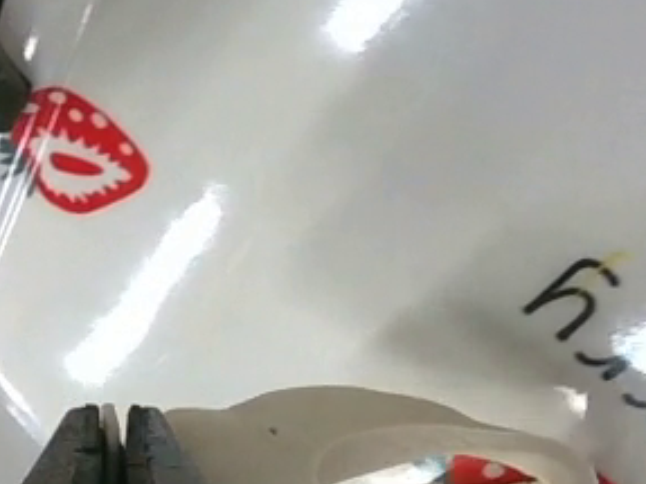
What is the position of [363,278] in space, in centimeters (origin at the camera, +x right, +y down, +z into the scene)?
(0.7, 0.7, 19.3)

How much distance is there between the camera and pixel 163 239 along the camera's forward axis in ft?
0.711

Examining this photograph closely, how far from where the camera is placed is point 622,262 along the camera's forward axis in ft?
0.543

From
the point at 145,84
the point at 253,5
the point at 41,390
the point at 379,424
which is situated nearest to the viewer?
the point at 379,424

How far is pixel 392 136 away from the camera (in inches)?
7.01

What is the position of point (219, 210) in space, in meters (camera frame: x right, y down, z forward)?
(-0.022, -0.007, 0.205)

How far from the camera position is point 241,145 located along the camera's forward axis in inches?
7.70

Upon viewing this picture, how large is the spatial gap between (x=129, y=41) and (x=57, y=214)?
0.173ft

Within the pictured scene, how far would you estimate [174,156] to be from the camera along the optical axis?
206mm

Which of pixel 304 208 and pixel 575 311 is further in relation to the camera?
pixel 304 208

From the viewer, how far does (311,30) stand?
0.178m

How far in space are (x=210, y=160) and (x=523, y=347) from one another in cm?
7.1

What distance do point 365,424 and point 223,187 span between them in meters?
0.066

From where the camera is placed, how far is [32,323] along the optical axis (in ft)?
0.824

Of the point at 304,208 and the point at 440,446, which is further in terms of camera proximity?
the point at 304,208

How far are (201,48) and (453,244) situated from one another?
2.41 inches

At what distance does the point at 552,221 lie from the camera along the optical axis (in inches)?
6.64

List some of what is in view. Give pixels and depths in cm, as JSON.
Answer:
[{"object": "thin pale cream dumpling wrapper", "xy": [347, 446], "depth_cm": 15.4}]
